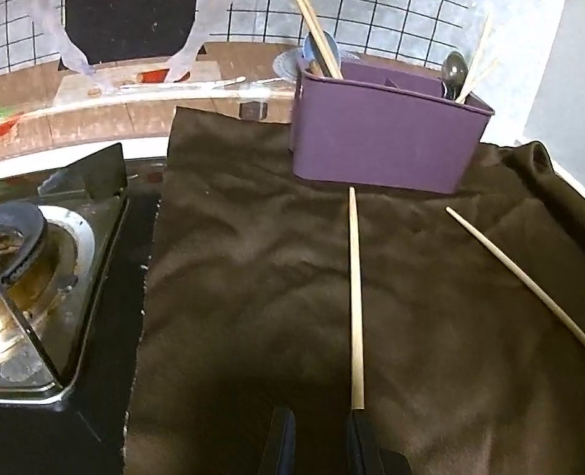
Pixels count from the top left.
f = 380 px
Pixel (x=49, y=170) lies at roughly 36 cm from the camera.
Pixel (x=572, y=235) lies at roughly 36 cm from the camera.
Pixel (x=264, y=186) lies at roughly 32 cm from the camera.
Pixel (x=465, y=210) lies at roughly 35 cm from the camera.
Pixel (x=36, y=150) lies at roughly 41 cm from the camera.
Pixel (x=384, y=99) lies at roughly 31 cm from the camera.
